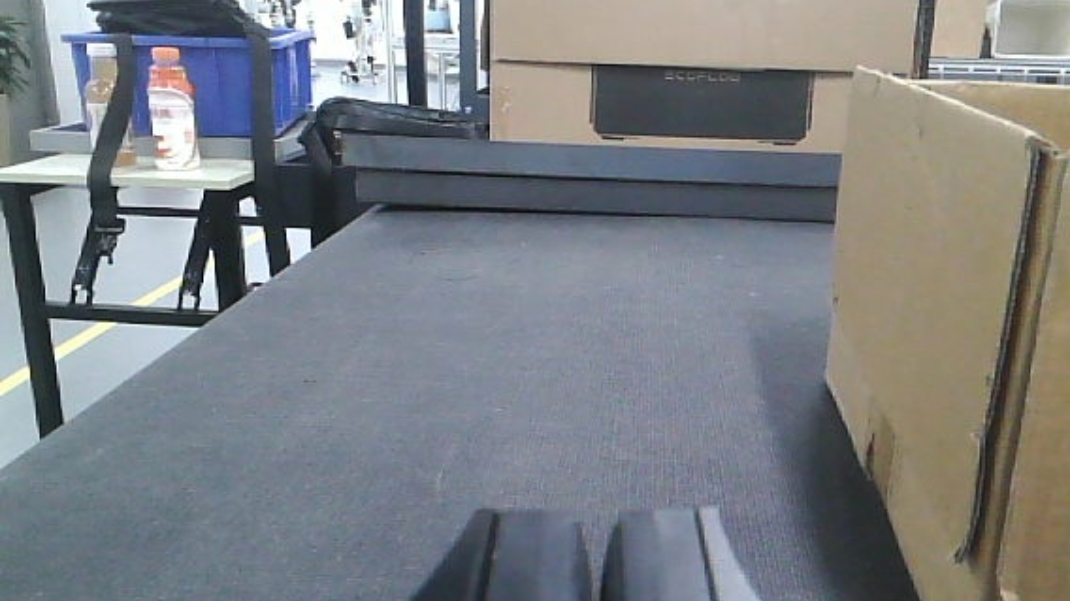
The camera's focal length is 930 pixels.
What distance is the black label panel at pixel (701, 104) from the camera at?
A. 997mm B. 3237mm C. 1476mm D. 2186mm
A
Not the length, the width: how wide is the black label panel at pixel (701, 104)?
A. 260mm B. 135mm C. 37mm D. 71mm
D
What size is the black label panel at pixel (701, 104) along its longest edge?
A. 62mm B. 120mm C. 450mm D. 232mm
D
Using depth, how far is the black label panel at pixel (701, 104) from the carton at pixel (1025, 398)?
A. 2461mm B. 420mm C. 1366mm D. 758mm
D
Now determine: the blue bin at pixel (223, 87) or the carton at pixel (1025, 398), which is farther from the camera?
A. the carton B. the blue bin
B
